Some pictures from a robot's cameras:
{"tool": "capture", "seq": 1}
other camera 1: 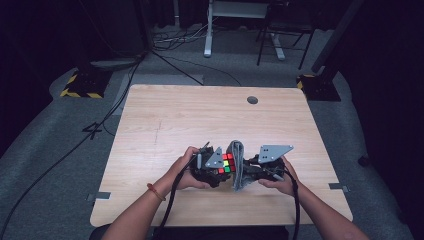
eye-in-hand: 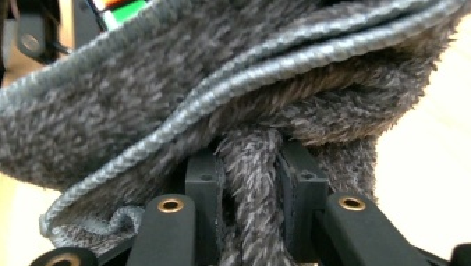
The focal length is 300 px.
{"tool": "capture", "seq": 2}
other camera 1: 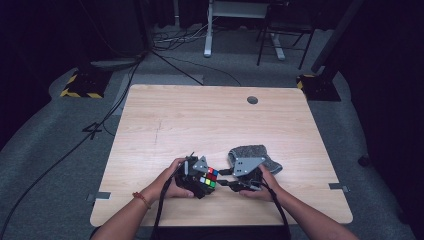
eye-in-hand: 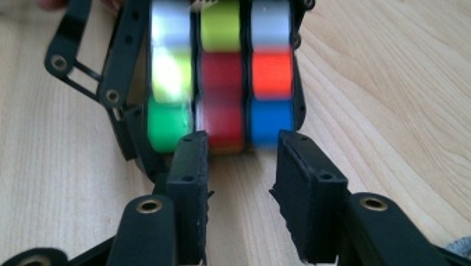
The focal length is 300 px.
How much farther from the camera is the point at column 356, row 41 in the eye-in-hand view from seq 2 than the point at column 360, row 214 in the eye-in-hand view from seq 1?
186 millimeters
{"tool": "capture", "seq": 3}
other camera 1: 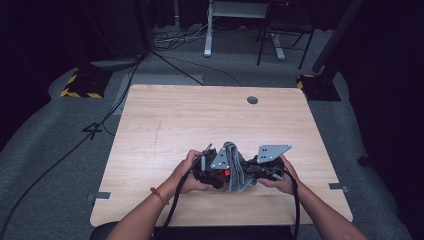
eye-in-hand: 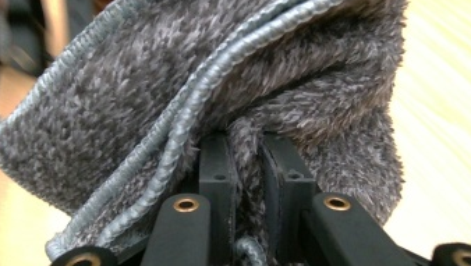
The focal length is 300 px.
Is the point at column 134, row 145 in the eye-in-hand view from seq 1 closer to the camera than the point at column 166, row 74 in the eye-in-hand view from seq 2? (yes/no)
yes
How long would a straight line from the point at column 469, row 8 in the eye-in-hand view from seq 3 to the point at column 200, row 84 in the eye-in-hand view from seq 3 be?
~443 millimeters
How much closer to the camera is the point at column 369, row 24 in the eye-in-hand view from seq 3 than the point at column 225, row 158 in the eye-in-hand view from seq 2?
75 millimeters
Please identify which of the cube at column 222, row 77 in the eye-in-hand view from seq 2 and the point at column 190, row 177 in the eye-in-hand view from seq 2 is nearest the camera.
the point at column 190, row 177 in the eye-in-hand view from seq 2
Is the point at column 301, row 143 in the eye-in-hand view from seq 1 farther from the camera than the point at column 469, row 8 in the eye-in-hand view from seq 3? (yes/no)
no
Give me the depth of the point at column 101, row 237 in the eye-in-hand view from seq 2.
~135 millimeters
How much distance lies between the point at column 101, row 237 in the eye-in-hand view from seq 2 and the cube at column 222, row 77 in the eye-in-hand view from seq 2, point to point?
~92 millimeters
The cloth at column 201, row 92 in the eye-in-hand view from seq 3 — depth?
~83 millimeters
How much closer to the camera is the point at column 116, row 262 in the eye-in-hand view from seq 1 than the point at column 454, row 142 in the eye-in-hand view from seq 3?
182 millimeters
